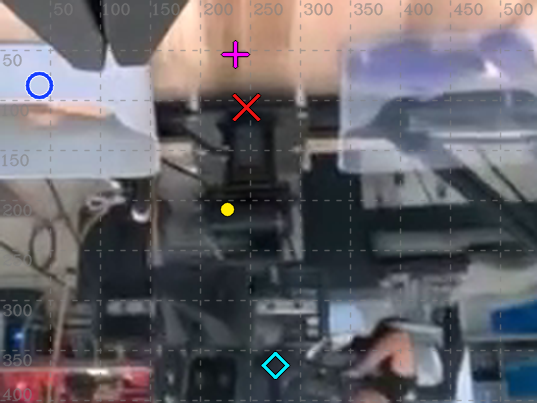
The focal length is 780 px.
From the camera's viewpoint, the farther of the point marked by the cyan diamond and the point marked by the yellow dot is the point marked by the yellow dot.
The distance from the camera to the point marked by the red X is 0.795 m.
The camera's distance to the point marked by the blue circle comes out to 0.643 m.
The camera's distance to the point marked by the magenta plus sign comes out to 0.702 m.
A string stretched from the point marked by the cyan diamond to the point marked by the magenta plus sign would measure 0.274 m.
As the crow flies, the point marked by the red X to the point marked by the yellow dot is 0.107 m.
